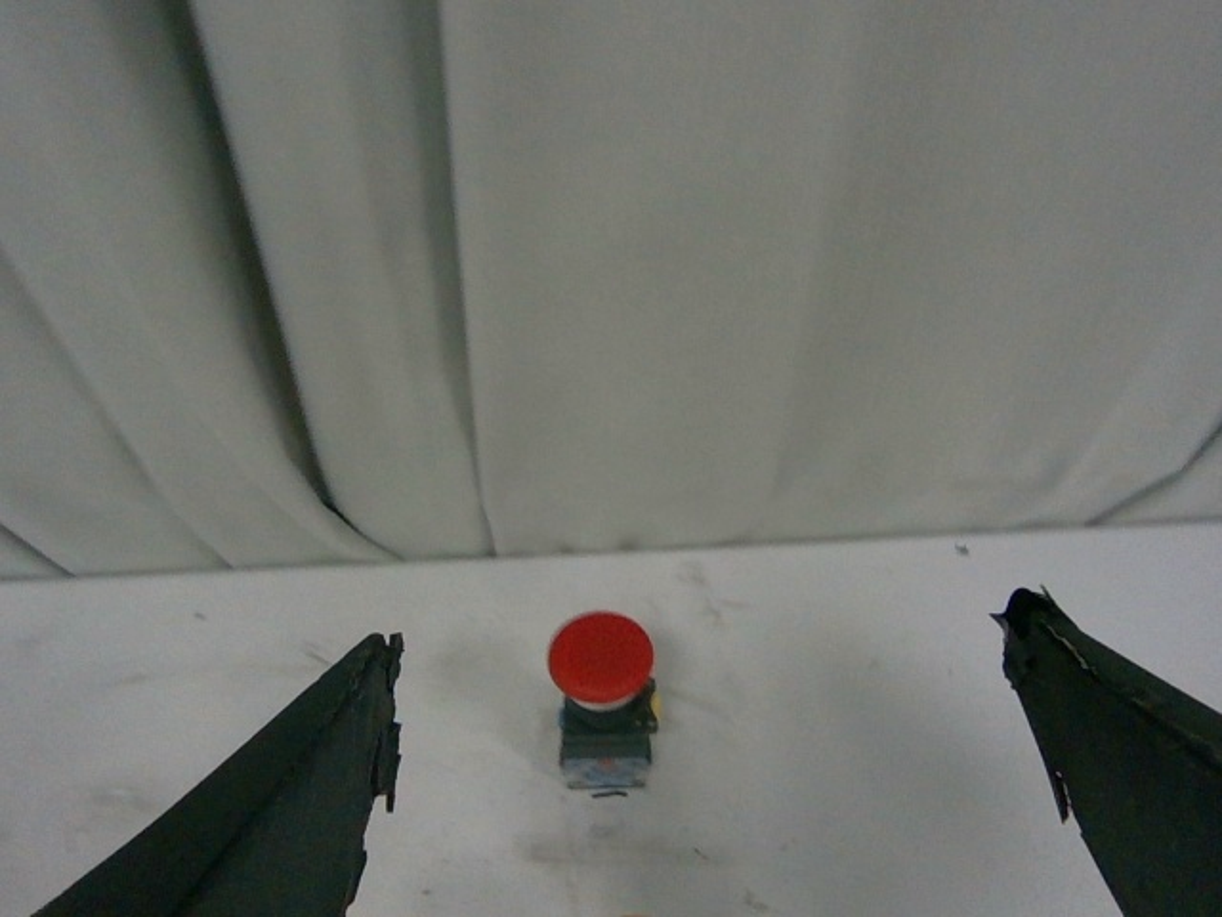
- Does the red button at (602, 698) have a width larger than 0.8 in?
= yes
